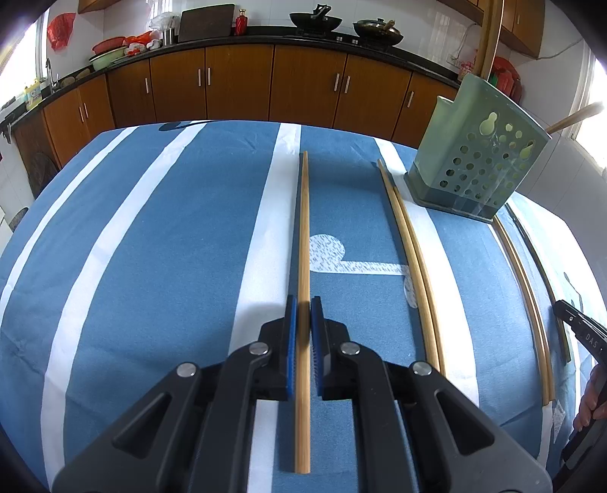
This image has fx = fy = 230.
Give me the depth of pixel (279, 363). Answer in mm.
74 millimeters.
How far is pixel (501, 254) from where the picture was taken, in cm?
19.3 centimeters.
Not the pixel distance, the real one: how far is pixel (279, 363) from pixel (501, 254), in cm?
26.3 centimeters.
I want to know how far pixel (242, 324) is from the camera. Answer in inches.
4.8 inches.
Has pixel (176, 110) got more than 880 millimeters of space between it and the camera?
Yes.
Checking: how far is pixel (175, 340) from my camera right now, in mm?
108 millimeters.
